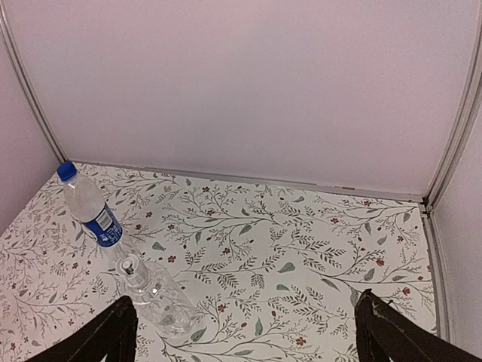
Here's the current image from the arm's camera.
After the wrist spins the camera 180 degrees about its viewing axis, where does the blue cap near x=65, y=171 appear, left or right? Right.
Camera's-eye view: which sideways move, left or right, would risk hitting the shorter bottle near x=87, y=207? Left.
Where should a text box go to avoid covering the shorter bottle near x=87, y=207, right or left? Right.
